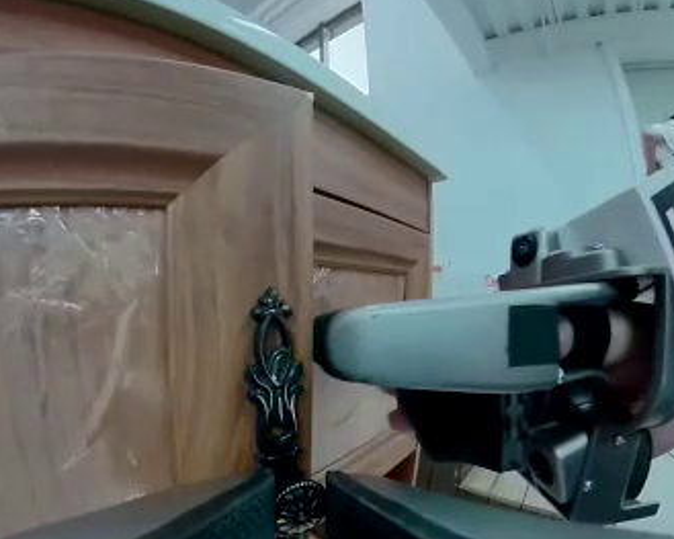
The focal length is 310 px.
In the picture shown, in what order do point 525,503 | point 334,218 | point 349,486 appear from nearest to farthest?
point 349,486 < point 334,218 < point 525,503

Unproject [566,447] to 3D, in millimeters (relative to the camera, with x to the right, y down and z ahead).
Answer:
(101, 71, 106)

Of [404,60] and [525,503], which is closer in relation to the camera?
[525,503]

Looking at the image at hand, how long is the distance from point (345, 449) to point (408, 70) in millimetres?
3724

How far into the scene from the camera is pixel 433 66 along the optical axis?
9.609 feet

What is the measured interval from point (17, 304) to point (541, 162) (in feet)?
9.981

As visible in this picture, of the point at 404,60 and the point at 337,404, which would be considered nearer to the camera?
the point at 337,404

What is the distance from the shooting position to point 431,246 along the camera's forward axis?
0.401 meters

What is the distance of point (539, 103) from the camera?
2.339 meters

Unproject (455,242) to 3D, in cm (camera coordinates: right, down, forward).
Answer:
(106.9, -25.4, 278.4)

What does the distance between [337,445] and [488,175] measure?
2.890m

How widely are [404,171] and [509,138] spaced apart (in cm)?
277.2

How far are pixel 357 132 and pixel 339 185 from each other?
0.065 m

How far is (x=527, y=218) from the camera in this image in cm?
242.3

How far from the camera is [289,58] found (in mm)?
202

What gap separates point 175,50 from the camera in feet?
0.499

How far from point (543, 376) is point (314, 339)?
0.078 m

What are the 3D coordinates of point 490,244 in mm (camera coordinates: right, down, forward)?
(1314, -233, 2599)

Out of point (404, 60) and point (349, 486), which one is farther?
point (404, 60)

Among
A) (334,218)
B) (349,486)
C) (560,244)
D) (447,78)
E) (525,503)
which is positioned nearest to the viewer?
(349,486)

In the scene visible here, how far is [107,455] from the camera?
10.5cm

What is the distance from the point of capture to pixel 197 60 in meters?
0.164

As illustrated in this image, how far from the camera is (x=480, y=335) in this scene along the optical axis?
0.090 meters
